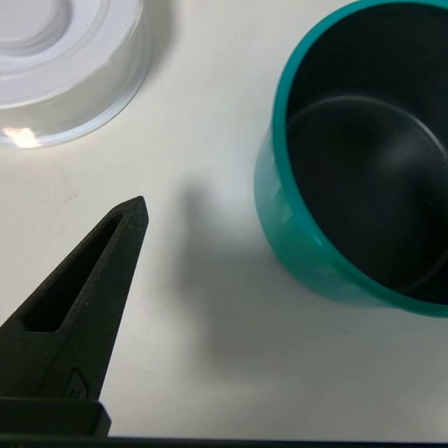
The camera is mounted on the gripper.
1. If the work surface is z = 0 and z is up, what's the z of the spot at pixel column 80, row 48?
It's 3.3 centimeters up.
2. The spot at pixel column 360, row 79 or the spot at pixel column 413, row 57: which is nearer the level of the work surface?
It's the spot at pixel column 360, row 79.
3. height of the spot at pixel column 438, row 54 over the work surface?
Its height is 4.9 centimeters.
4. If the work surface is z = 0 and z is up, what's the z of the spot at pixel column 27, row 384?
Its height is 10.9 centimeters.
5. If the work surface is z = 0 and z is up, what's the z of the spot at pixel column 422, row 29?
It's 5.7 centimeters up.
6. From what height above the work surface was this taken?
It's 18.2 centimeters up.
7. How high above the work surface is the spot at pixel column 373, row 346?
It's 0.0 centimeters up.
